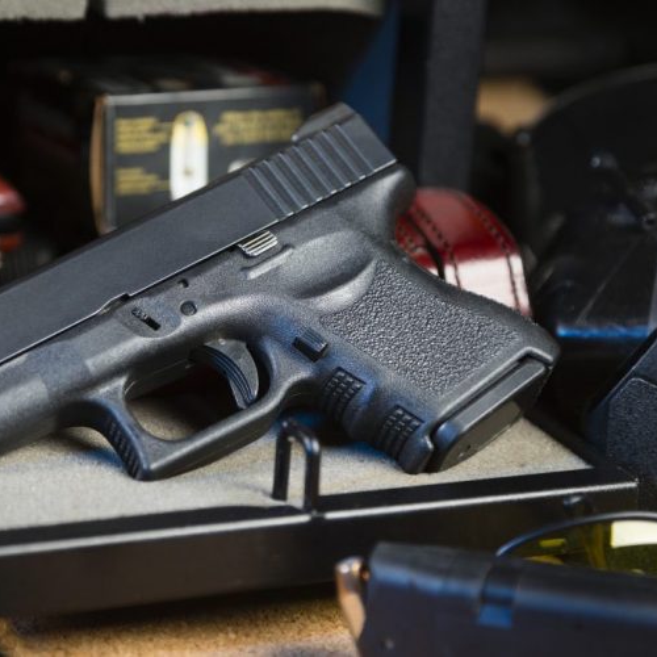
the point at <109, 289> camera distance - 0.59m
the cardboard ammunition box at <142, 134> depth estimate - 0.70m
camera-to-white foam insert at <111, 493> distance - 0.57m
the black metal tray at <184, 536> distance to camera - 0.56m
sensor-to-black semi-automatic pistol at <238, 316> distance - 0.60m
